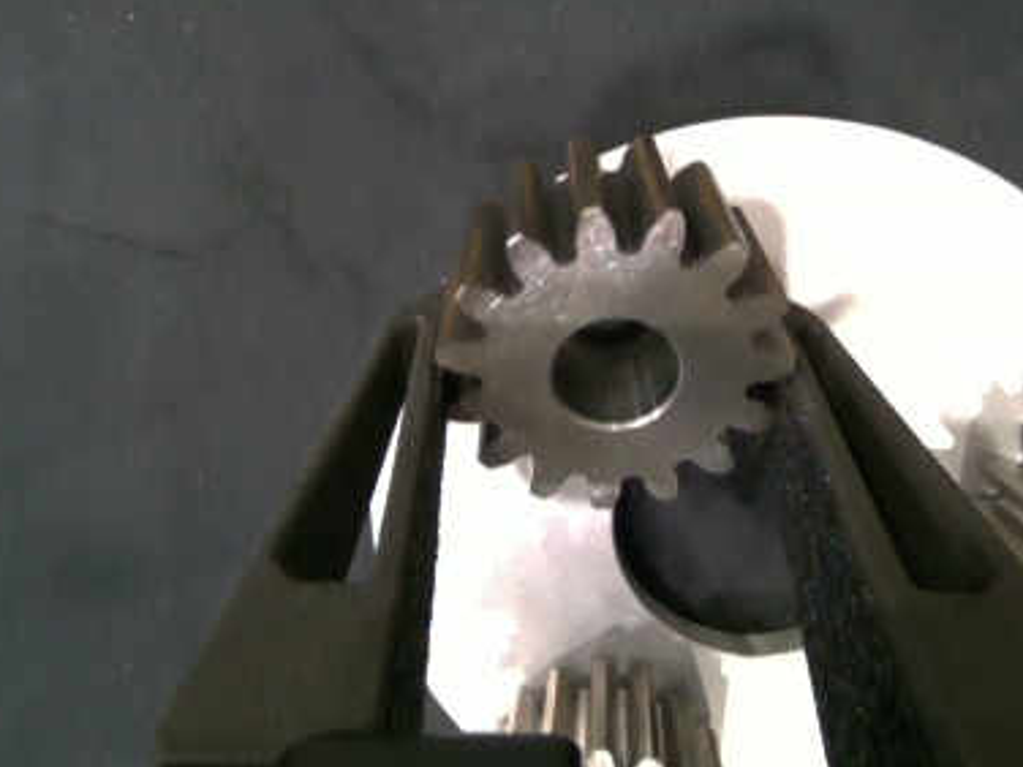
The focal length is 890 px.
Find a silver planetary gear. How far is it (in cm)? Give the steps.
Position in the image: (599, 398)
Edge pixels: (533, 168), (676, 470)
Size in pixels = √((676 − 533)² + (470 − 168)²) = 334 px
Actual size ≈ 4.5 cm
Depth = focal length × actual size ÷ size in pixels = 890 × 4.5 ÷ 334 = 12.0 cm
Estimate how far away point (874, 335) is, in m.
0.144
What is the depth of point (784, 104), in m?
0.148
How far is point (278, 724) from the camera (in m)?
0.066
